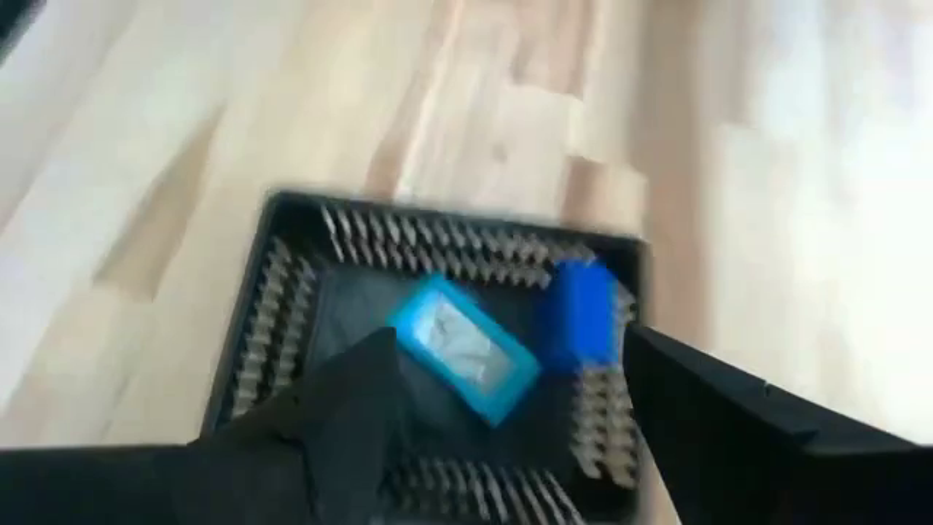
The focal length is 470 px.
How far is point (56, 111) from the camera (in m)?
0.24
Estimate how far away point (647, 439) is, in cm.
9.5
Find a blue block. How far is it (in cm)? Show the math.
Location: (578, 325)
Endpoints: (574, 261), (578, 366)
Size in pixels = sqrt((578 - 574)**2 + (366 - 261)**2) = 105 px
Physical size ~ 3.7 cm
Depth = focal length * physical size / size in pixels = 470 * 3.7 / 105 = 16.6 cm
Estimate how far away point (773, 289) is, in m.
0.24
